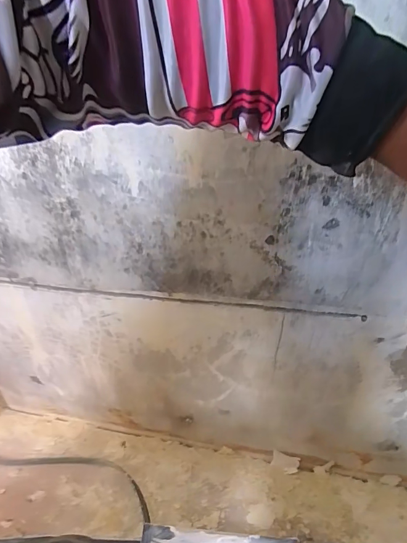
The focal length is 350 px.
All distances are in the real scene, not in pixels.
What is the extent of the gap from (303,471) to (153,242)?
1.423 feet

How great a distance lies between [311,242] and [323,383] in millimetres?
199

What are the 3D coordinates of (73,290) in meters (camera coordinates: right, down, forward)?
(-0.190, 0.040, 0.550)

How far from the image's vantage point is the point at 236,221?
0.423 meters

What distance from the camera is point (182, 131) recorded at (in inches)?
16.24

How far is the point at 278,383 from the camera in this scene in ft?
1.564

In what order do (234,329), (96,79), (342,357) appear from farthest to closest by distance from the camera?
(234,329), (342,357), (96,79)

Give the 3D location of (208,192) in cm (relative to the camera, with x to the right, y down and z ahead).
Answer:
(1.0, -7.9, 42.1)

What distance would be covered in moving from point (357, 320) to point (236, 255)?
0.169 meters

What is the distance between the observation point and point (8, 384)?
0.715 metres

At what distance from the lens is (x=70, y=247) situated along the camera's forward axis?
1.712 feet

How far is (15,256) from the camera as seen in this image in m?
0.568

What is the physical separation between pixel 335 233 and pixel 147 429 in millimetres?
484

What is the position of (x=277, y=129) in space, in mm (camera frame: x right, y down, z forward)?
(46, -78, 226)

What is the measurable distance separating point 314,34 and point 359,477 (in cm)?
56.5

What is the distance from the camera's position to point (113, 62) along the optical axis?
21.4 cm

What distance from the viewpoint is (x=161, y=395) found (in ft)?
1.868

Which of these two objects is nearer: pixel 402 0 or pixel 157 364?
pixel 402 0

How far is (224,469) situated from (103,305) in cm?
33.5

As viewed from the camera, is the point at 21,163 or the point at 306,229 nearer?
the point at 306,229

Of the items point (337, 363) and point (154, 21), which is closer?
point (154, 21)

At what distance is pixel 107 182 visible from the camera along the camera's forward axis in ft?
1.523

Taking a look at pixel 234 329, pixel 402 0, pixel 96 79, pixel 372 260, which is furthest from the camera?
pixel 234 329
